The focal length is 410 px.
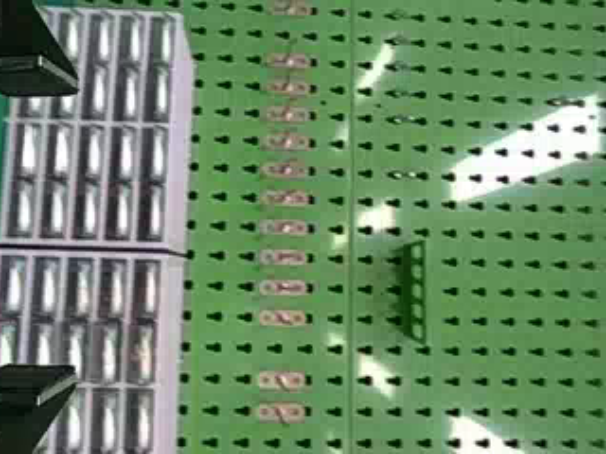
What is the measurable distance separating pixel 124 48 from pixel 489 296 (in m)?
0.692

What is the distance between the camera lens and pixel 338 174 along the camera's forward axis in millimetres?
733

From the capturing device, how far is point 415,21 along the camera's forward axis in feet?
2.514

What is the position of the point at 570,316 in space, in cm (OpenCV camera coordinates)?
(45.8, 15.5, 73.7)

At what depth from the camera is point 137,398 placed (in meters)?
0.484

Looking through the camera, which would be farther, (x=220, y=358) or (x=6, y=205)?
(x=220, y=358)

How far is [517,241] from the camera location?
740 mm

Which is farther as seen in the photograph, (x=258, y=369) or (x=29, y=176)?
(x=258, y=369)

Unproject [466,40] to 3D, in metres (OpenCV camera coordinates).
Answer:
(0.298, -0.342, 0.775)

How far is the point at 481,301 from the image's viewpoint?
0.719 meters

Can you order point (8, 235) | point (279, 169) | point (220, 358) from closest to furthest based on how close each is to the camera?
1. point (8, 235)
2. point (220, 358)
3. point (279, 169)

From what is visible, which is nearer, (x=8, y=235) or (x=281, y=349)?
(x=8, y=235)

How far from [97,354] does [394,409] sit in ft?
1.564

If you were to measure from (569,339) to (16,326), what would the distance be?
84.9 cm

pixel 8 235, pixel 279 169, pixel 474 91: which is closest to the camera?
pixel 8 235

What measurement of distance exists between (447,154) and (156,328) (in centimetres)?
56.7

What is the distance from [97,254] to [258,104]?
0.373m

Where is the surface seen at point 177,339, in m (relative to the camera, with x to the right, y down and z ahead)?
(-0.193, 0.172, 0.608)

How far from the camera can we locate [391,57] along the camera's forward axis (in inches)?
29.61

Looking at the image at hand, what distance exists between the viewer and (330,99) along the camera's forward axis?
2.387 feet

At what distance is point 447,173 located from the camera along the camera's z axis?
74.0 centimetres

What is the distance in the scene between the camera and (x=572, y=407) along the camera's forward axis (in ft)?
2.354

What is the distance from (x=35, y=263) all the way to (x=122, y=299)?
4.73 inches
